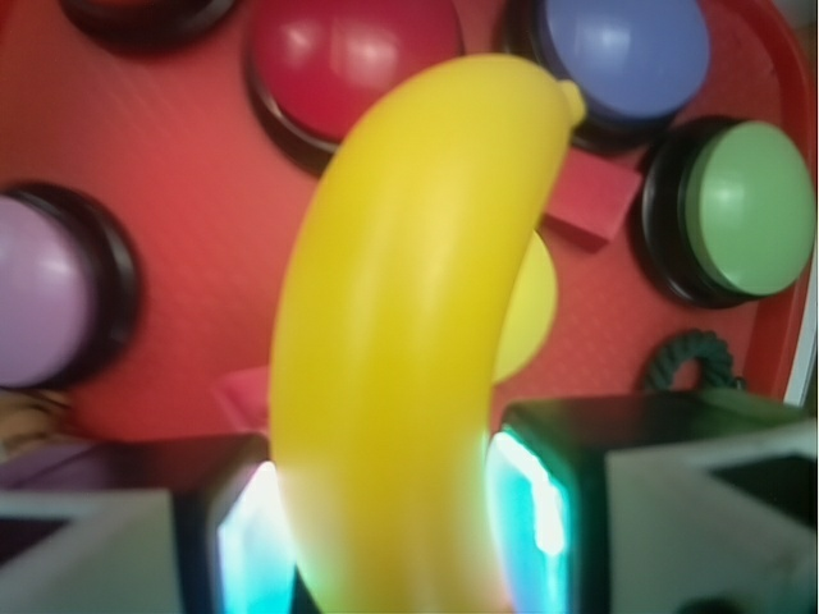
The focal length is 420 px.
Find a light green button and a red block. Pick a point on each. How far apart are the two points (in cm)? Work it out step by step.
Light green button: pixel (749, 205), depth: about 15.3 cm
Red block: pixel (590, 205), depth: about 16.2 cm
Gap across the image: about 6.2 cm
Depth gap = 16.2 - 15.3 = 0.9 cm
Straight-line distance = sqrt(gap across the image^2 + depth gap^2) = sqrt(6.2^2 + 0.9^2) = 6.3 cm
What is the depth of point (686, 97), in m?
0.148
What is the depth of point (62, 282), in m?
0.139
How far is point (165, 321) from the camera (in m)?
0.174
